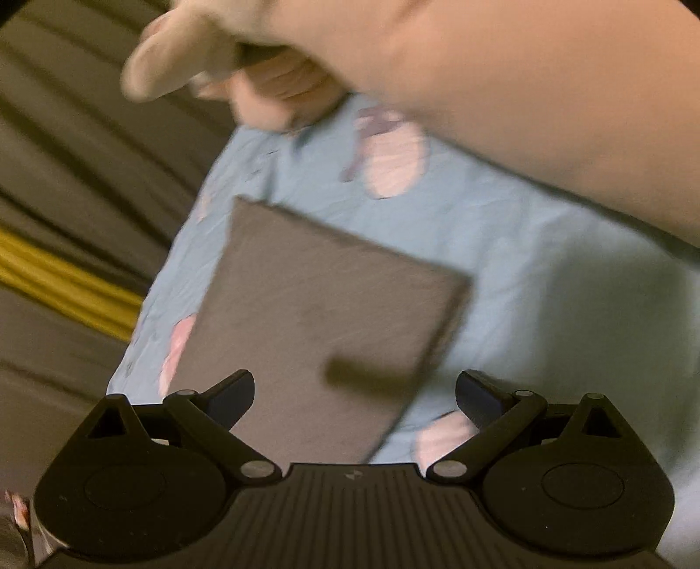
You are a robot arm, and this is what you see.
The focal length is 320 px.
closer to camera: the pants seen at <315, 324> or the sheet seen at <546, 315>? the sheet
Length of the straight line joining the spot at <327, 213> and the sheet seen at <546, 315>? Report lengths in mm. around 188 mm
What's the distance to the spot at <352, 504> from the camera position? Report lengths in mm. around 48 mm
Camera-to-spot at <327, 213> range? Report lengths in mm. around 260 mm
Looking at this photo, would you say the spot at <475, 72> is nearer to the camera than the spot at <485, 137>? Yes or no? yes
How far back from the lens is the spot at <517, 410>? Report lengths in mm. around 78 mm
what depth is the spot at <456, 407> at
Report lengths in mm. around 140 mm
how far is the pants seen at <315, 324> from the spot at <352, 504> in real life
Report lengths in mm. around 159 mm
